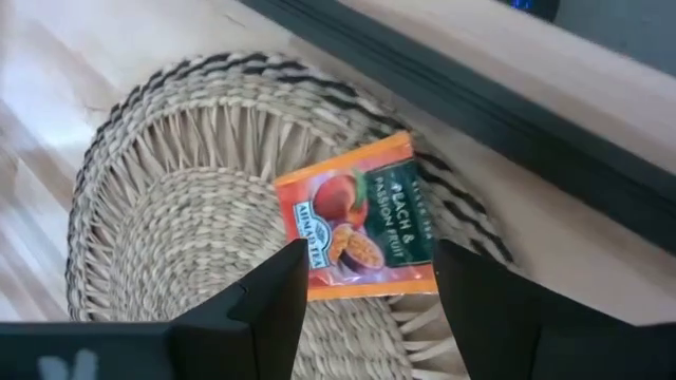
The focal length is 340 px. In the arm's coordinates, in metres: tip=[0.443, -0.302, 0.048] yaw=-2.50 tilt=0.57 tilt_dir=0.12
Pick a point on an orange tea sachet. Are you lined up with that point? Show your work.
Orange tea sachet: pixel (353, 207)
Spot straight below the gripper: (407, 232)
Offset right in the image ≈ -0.025 m
Offset up in the image ≈ 0.008 m
Image right, in the arm's axes = (cos(yaw), sin(yaw)) = (cos(-2.50), sin(-2.50)) = (-0.801, -0.598)
Image up, in the arm's axes = (-sin(yaw), cos(yaw)) = (0.598, -0.801)
Move = offset right * image right + offset up * image up = -0.025 * (-0.801, -0.598) + 0.008 * (0.598, -0.801) = (0.025, 0.009) m
Target = tip + move = (0.443, -0.302) + (0.025, 0.009) = (0.468, -0.293) m
Distance to move = sqrt(0.025^2 + 0.009^2) = 0.027 m
Lined up (within 0.02 m)? 0.027 >= 0.02, so no
